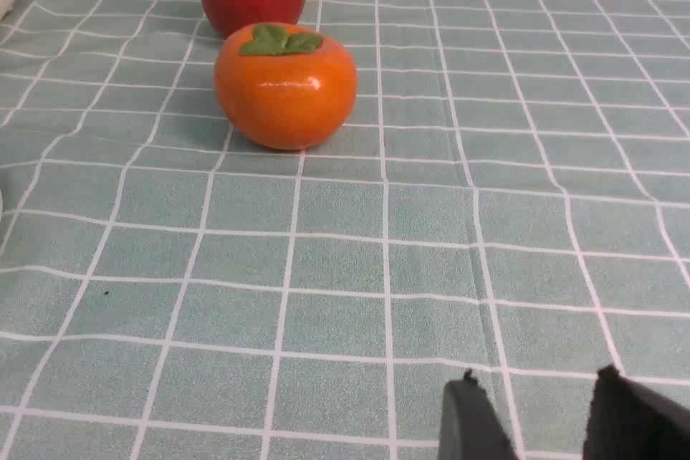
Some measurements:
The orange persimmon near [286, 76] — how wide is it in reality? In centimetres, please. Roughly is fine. 8
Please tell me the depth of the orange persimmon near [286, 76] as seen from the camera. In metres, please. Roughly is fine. 0.36
